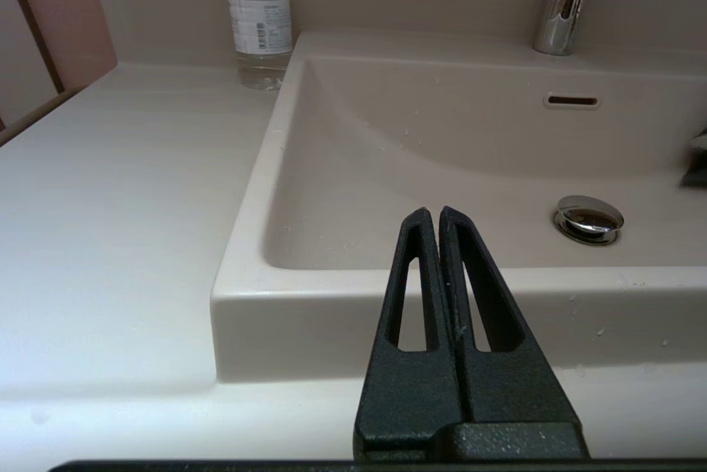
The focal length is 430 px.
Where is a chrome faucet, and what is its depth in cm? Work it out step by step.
Location: (561, 35)
Edge pixels: (539, 21), (574, 29)
Apparent size = √((574 − 539)² + (29 − 21)²) = 36 px
True size ≈ 4.3 cm
Distance = focal length × true size ÷ apparent size = 430 × 4.3 ÷ 36 = 51.4 cm
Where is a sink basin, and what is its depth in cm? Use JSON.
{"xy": [418, 123], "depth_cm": 47.9}
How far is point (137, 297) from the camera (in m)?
0.250
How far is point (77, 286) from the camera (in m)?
0.254
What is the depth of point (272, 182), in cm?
23.6
